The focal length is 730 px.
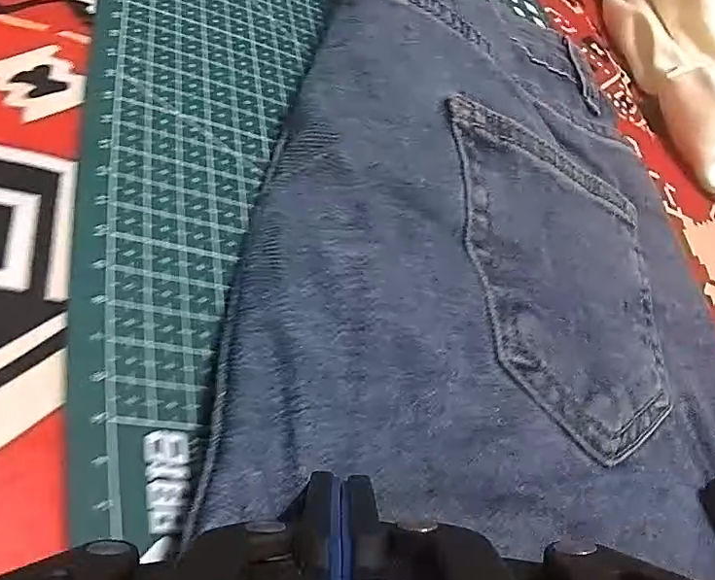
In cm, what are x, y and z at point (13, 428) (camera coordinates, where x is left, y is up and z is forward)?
(7.5, -3.0, 14.3)

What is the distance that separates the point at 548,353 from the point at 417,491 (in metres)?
0.08

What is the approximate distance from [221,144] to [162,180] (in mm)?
29

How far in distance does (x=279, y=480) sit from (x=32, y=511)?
0.06 meters

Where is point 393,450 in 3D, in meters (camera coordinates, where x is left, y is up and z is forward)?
(-0.009, -0.041, 0.184)

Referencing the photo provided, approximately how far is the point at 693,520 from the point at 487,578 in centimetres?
19.8

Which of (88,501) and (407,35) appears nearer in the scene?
(88,501)

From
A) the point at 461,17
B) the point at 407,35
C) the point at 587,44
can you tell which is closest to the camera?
the point at 407,35

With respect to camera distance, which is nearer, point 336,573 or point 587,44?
point 336,573

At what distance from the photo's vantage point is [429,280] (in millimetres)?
219

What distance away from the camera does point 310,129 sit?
0.22 metres

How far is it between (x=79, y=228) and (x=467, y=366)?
4.64 inches

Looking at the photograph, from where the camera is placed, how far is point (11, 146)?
18.0 centimetres

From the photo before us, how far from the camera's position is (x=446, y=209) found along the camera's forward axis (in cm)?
23.6

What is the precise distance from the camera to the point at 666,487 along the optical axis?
0.25 m

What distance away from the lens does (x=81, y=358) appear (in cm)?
15.9

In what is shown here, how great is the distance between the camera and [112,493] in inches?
5.80

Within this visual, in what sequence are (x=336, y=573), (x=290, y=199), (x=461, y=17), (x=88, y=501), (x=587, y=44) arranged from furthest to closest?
(x=587, y=44) > (x=461, y=17) > (x=290, y=199) > (x=88, y=501) > (x=336, y=573)

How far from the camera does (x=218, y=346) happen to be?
18.4 cm

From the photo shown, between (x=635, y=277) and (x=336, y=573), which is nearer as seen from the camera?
(x=336, y=573)

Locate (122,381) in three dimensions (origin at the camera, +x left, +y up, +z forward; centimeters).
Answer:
(5.5, -2.1, 16.3)

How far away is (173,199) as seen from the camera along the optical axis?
0.20 meters

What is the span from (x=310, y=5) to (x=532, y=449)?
0.683 ft
